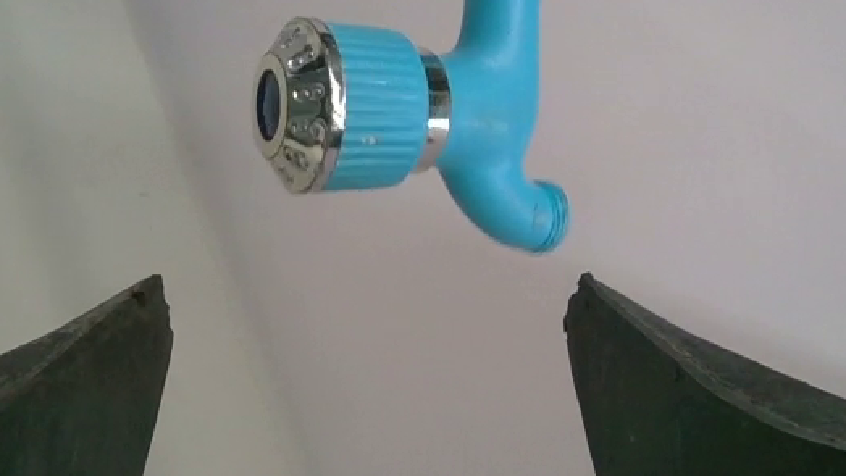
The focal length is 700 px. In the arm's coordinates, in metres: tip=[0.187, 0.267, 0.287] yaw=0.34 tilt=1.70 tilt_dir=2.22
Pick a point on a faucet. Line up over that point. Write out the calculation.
Faucet: at (378, 112)
Going straight down, the gripper lands: left of the picture
Error right in the picture ≈ -0.028 m (as if seen from straight overhead; perspective puts the point's pixel right of the landing spot)
Error up in the picture ≈ 0.019 m
Picture right, in the arm's axes = (cos(yaw), sin(yaw)) = (cos(0.34), sin(0.34)) = (0.943, 0.333)
Picture up, in the arm's axes = (-sin(yaw), cos(yaw)) = (-0.333, 0.943)
Move = error right × picture right + error up × picture up = -0.028 × (0.943, 0.333) + 0.019 × (-0.333, 0.943) = (-0.033, 0.009) m
Target = tip + move = (0.187, 0.267) + (-0.033, 0.009) = (0.154, 0.276) m
Distance to move = √((-0.033)² + 0.009²) = 0.034 m
Lined up before moving (within 0.02 m)? 0.034 ≥ 0.02, so no
